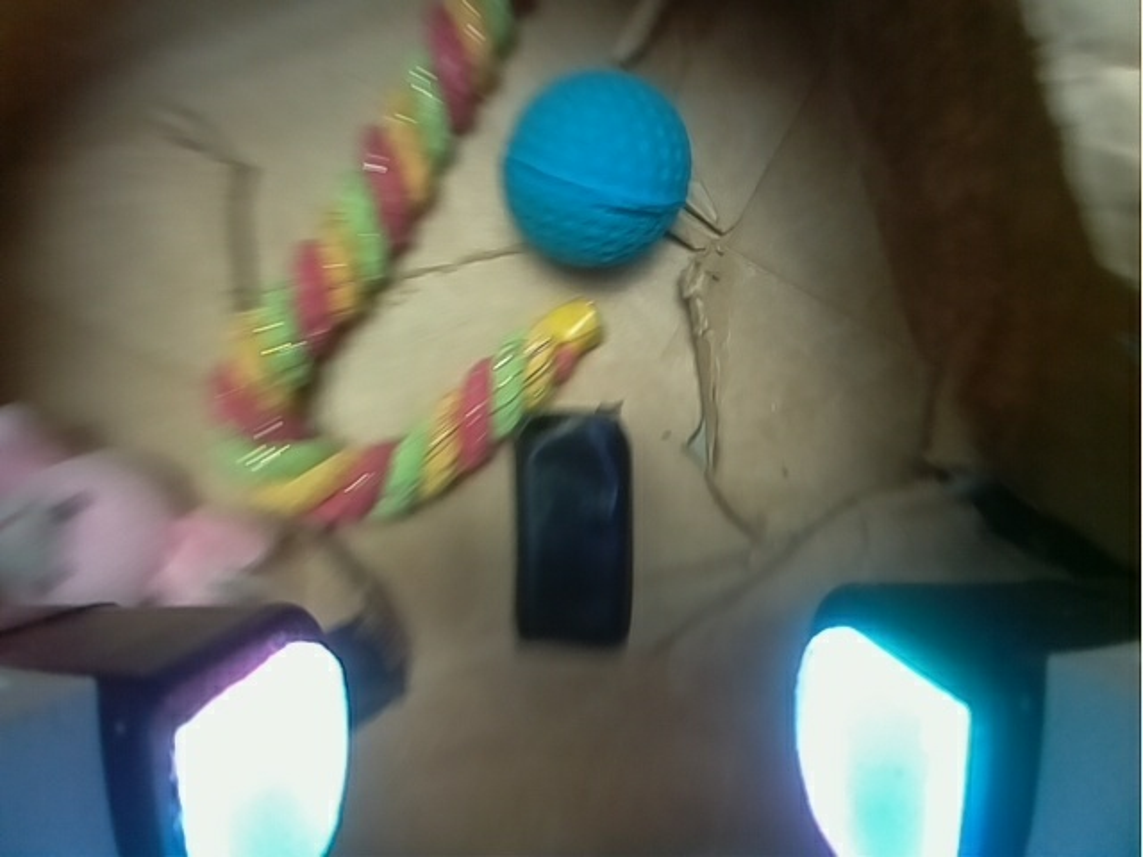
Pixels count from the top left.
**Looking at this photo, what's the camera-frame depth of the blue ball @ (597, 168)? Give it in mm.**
Around 113 mm.

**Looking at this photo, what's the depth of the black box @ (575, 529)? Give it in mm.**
Around 114 mm.

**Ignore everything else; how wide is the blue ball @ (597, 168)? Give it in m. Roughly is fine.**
Around 0.04 m.

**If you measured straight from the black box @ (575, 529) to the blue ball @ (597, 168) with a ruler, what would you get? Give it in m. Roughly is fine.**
Around 0.07 m.

